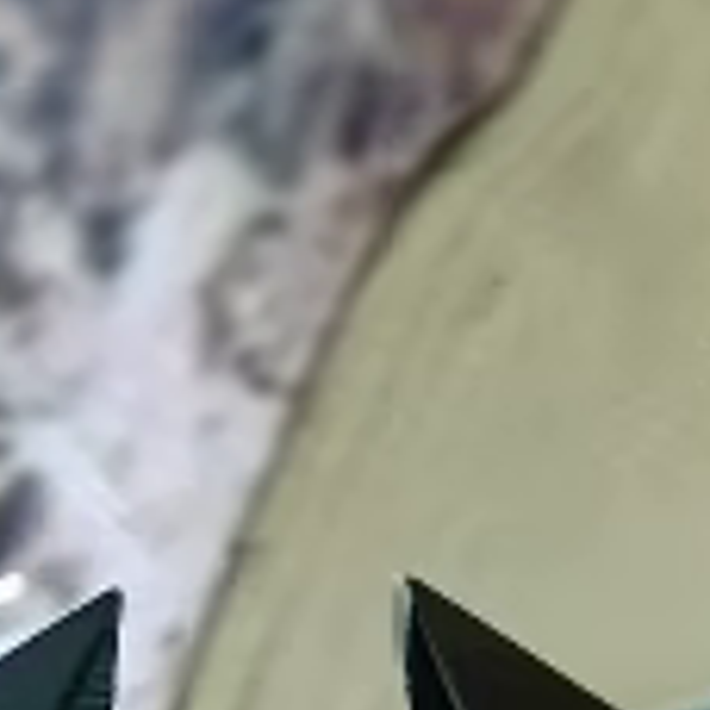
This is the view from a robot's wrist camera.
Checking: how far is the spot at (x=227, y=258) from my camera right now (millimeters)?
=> 200 mm
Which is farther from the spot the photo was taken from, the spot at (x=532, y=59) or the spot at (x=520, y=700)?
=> the spot at (x=532, y=59)
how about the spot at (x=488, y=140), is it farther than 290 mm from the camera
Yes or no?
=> no
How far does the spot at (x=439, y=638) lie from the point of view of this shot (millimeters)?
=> 150 mm
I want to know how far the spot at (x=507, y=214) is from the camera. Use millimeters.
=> 234 mm
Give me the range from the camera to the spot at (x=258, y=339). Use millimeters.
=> 213 mm
